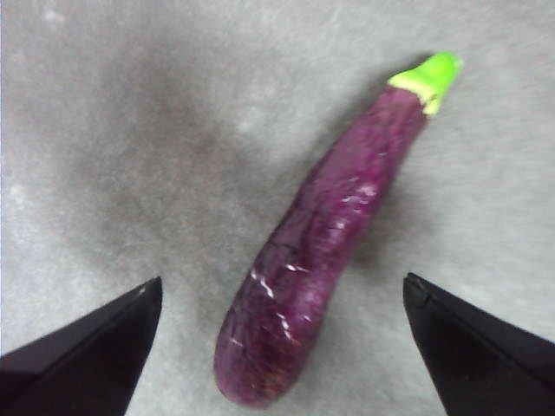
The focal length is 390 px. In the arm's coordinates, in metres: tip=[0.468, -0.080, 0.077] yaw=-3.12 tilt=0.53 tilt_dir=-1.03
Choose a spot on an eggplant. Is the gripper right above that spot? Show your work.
Eggplant: at (326, 237)
Where the gripper would land: (303, 280)
Error right in the image ≈ 0.009 m
Error up in the image ≈ 0.018 m
Image right, in the arm's axes = (cos(yaw), sin(yaw)) = (cos(-3.12), sin(-3.12)) = (-1.000, -0.022)
Image up, in the arm's axes = (-sin(yaw), cos(yaw)) = (0.022, -1.000)
Move = error right * image right + error up * image up = 0.009 * (-1.000, -0.022) + 0.018 * (0.022, -1.000) = (-0.009, -0.018) m
New position = tip + move = (0.468, -0.080) + (-0.009, -0.018) = (0.459, -0.098) m
Length of the move = sqrt((-0.009)^2 + (-0.018)^2) = 0.02012 m
Lined up (within 0.02 m)? 0.02012 >= 0.02, so no
